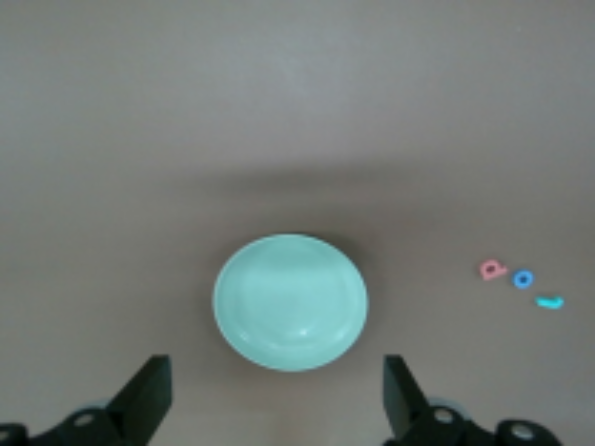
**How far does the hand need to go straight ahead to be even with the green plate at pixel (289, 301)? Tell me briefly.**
I'd say 319 millimeters.

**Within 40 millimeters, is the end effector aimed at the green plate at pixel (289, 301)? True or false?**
False

